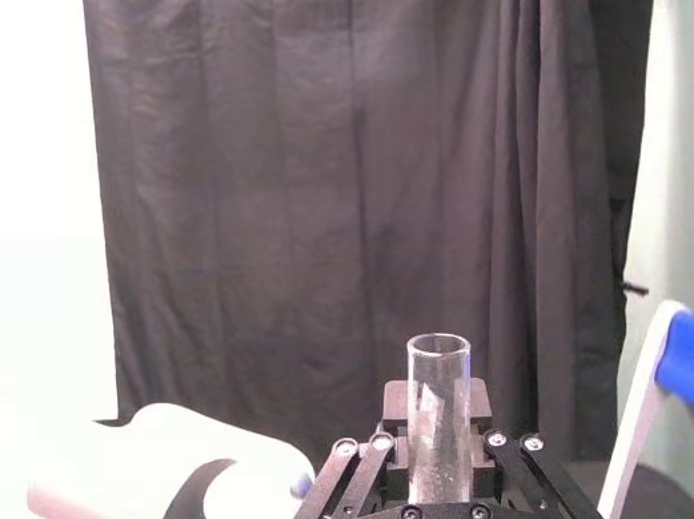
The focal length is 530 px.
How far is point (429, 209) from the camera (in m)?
1.199
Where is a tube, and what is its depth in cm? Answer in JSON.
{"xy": [441, 482], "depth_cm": 14.0}
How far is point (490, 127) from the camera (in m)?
1.100
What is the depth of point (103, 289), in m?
1.419
